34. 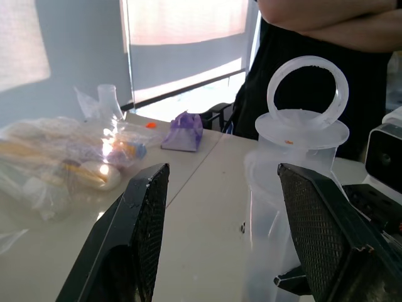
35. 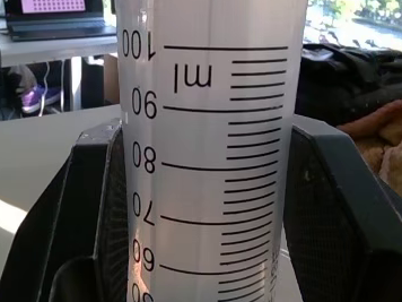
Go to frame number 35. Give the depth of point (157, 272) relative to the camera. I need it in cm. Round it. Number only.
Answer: 9
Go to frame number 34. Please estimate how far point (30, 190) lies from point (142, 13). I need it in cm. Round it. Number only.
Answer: 91
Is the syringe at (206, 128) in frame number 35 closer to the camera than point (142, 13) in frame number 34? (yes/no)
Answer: Yes
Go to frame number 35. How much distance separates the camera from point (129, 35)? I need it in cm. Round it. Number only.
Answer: 8
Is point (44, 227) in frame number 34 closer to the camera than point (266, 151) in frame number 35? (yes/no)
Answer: No
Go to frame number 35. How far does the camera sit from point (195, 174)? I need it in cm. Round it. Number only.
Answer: 8
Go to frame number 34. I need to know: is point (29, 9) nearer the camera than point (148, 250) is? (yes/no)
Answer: No
